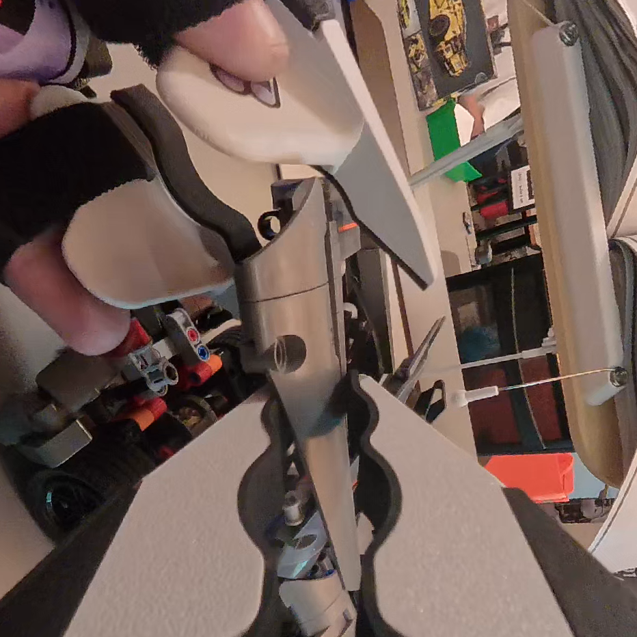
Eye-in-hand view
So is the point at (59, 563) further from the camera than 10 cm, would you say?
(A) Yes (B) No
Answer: B
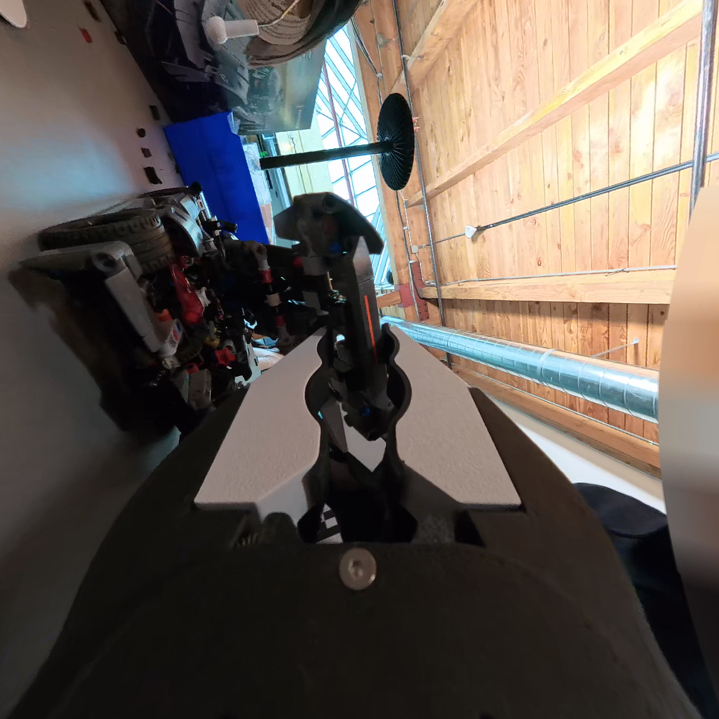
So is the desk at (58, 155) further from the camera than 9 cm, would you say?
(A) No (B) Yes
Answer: B
